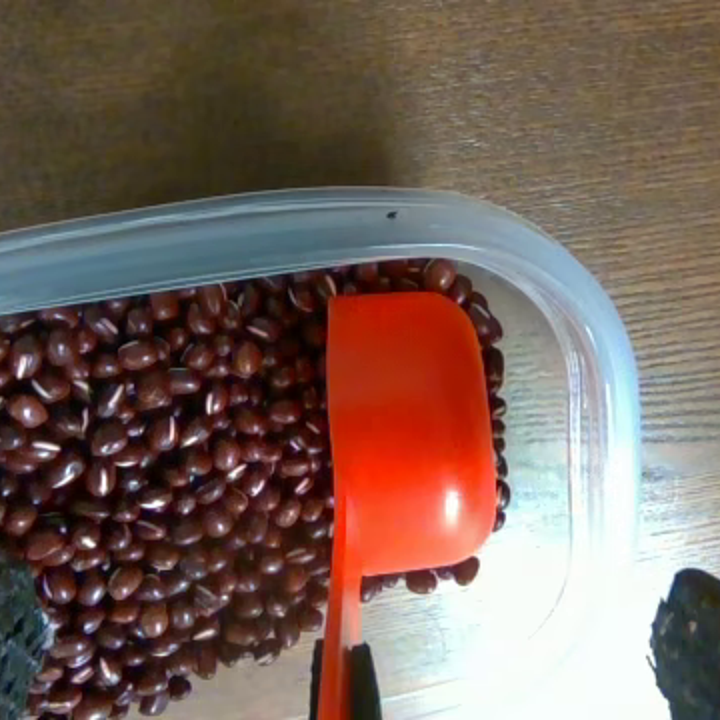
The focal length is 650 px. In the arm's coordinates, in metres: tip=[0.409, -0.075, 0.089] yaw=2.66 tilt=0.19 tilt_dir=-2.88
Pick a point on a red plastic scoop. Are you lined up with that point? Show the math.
Red plastic scoop: at (409, 411)
Going straight down, the gripper lands at: (323, 448)
Offset right in the picture ≈ 0.015 m
Offset up in the picture ≈ 0.017 m
Picture right, in the arm's axes = (cos(yaw), sin(yaw)) = (cos(2.66), sin(2.66)) = (-0.886, 0.463)
Picture up, in the arm's axes = (-sin(yaw), cos(yaw)) = (-0.463, -0.886)
Move = offset right × picture right + offset up × picture up = 0.015 × (-0.886, 0.463) + 0.017 × (-0.463, -0.886) = (-0.021, -0.008) m
New position = tip + move = (0.409, -0.075) + (-0.021, -0.008) = (0.388, -0.083) m
Distance to move = √((-0.021)² + (-0.008)²) = 0.022 m
Lined up (within 0.02 m)? 0.022 ≥ 0.02, so no
